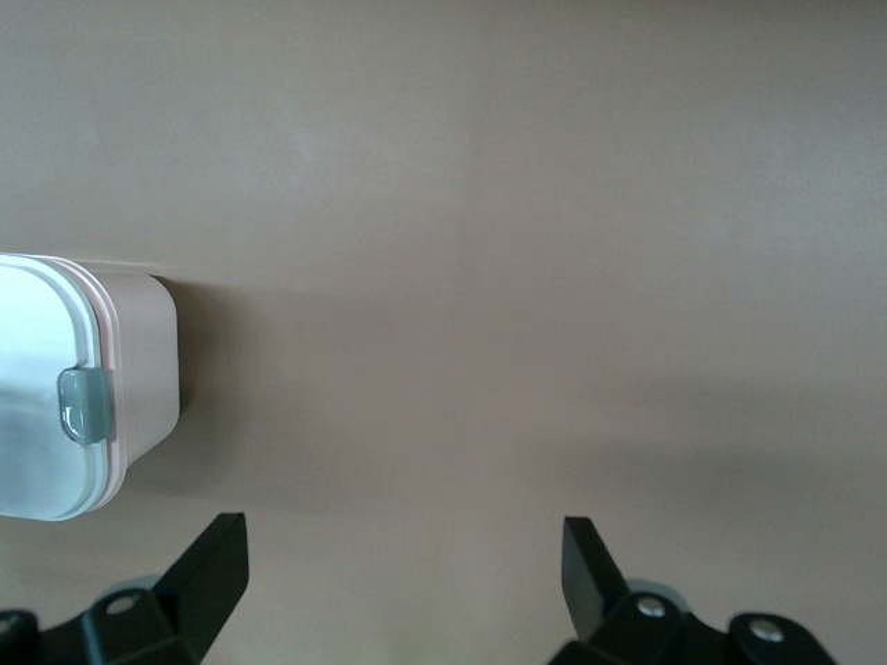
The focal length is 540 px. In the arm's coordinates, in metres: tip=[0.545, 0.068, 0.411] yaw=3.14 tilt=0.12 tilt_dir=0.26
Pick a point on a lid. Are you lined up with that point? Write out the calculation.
Lid: at (53, 380)
Going straight down, the gripper lands at: (476, 334)
Gap right in the image ≈ -0.349 m
Gap up in the image ≈ -0.018 m
Image right, in the arm's axes = (cos(yaw), sin(yaw)) = (cos(3.14), sin(3.14)) = (-1.000, 0.002)
Image up, in the arm's axes = (-sin(yaw), cos(yaw)) = (-0.002, -1.000)
Move = gap right * image right + gap up * image up = -0.349 * (-1.000, 0.002) + (-0.018) * (-0.002, -1.000) = (0.349, 0.017) m
Goal = tip + move = (0.545, 0.068) + (0.349, 0.017) = (0.894, 0.085) m
Distance to move = sqrt(0.349^2 + 0.017^2) = 0.349 m
Lined up (within 0.02 m)? 0.349 >= 0.02, so no
